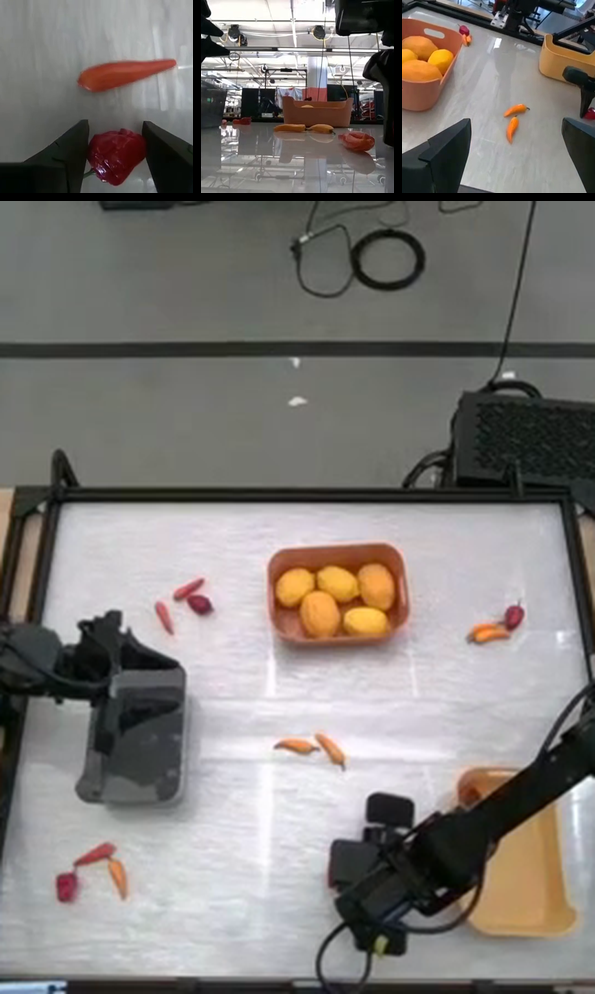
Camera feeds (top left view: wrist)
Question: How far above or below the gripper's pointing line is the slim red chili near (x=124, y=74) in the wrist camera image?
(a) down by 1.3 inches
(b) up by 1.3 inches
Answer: (b)

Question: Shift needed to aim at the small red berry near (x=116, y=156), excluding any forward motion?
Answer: Left by 0.1 inches, then down by 0.2 inches.

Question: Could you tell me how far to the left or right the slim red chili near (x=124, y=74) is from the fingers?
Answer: Right by 0.1 inches.

